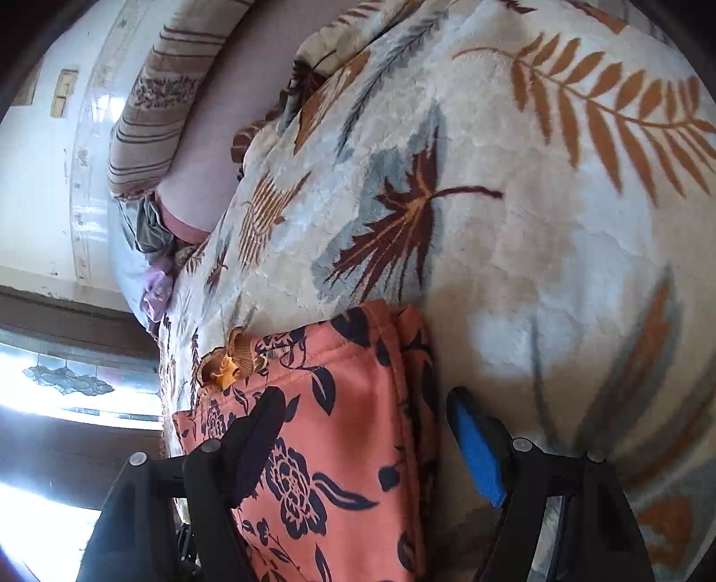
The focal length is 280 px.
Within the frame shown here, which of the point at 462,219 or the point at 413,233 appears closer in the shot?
the point at 462,219

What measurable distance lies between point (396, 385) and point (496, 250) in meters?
0.071

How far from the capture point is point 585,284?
77 millimetres

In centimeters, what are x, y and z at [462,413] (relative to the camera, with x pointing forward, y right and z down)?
(9.1, 3.7, 3.6)

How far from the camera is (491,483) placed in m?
0.065

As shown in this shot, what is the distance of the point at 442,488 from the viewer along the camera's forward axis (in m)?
0.104

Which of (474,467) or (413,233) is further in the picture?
(413,233)

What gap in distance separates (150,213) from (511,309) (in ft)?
2.520

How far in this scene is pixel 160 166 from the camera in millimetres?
376

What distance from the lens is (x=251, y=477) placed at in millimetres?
74

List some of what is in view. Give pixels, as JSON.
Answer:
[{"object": "window", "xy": [67, 381]}]

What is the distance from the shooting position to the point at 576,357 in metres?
0.077

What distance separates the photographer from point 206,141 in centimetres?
37.3

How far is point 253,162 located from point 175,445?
0.719 metres

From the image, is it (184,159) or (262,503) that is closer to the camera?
(262,503)

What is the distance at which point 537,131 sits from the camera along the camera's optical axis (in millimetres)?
91

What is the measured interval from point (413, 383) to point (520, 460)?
0.189 feet

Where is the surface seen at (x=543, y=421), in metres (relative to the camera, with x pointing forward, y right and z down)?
(0.081, 0.067, 0.040)
